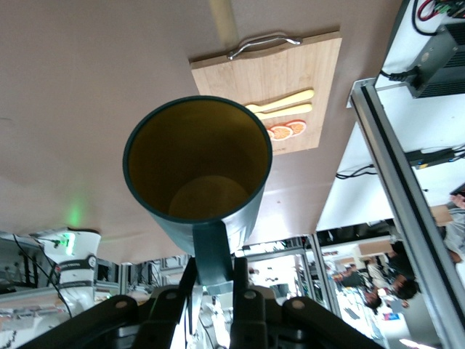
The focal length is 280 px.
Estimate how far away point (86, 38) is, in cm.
39.1
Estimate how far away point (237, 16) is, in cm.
39.2
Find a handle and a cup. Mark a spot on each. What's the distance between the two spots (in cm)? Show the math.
Handle: at (212, 251), depth ≈ 13.2 cm
Cup: at (197, 167), depth ≈ 21.7 cm
Gap across the image ≈ 4.6 cm
Depth gap = 21.7 - 13.2 = 8.5 cm
Total distance = √(gap across the image² + depth gap²) = √(4.6² + 8.5²) = 9.7 cm
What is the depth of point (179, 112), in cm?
17.1
